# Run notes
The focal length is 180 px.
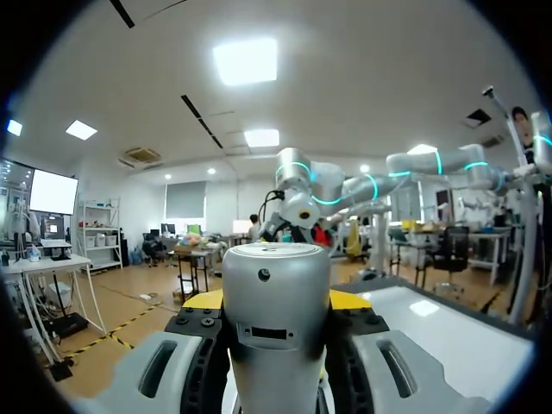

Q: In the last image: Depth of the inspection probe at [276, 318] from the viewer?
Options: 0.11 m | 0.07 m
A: 0.07 m
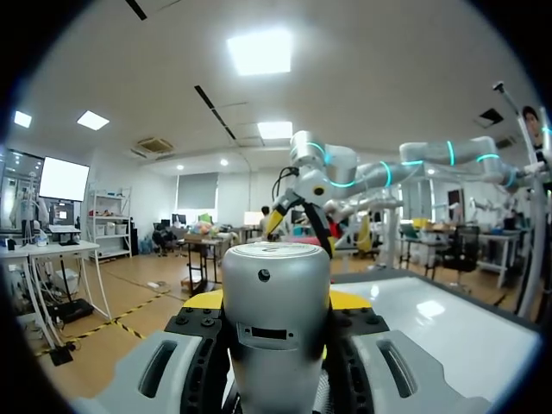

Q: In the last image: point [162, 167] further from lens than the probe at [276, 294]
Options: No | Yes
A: Yes
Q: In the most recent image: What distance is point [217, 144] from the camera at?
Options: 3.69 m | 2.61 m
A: 3.69 m
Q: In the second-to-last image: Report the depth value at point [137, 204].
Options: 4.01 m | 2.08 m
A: 4.01 m
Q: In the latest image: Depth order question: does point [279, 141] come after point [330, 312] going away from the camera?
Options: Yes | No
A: Yes
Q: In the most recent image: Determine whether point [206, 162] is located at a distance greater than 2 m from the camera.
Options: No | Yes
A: Yes
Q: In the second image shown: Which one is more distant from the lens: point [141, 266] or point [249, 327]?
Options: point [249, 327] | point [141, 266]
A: point [141, 266]
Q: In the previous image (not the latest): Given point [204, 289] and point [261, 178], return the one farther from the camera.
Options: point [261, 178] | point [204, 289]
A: point [261, 178]
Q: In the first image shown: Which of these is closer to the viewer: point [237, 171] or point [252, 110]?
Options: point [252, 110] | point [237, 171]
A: point [252, 110]
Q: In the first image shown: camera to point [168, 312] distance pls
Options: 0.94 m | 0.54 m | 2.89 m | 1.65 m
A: 1.65 m
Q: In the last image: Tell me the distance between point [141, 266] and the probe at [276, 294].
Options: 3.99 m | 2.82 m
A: 3.99 m
